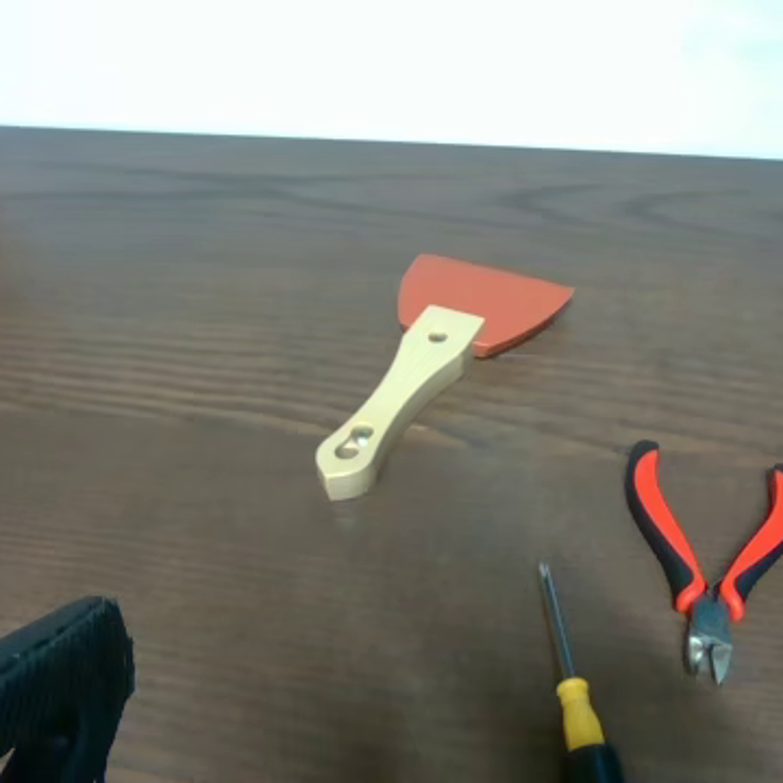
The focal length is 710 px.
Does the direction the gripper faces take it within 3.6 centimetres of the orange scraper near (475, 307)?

no

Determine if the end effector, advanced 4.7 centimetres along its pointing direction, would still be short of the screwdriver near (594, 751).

yes

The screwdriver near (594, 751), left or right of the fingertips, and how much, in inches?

About 1.4 inches right.

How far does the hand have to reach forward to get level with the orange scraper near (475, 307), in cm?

Something like 29.7 centimetres.

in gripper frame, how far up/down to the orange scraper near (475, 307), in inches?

Go 2.2 inches down.

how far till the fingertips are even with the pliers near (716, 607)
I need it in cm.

Approximately 12.3 centimetres.

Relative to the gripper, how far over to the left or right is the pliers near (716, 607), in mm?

Looks like 87 millimetres right.

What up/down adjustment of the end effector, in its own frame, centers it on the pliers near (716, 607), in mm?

It's 108 millimetres down in the gripper's frame.

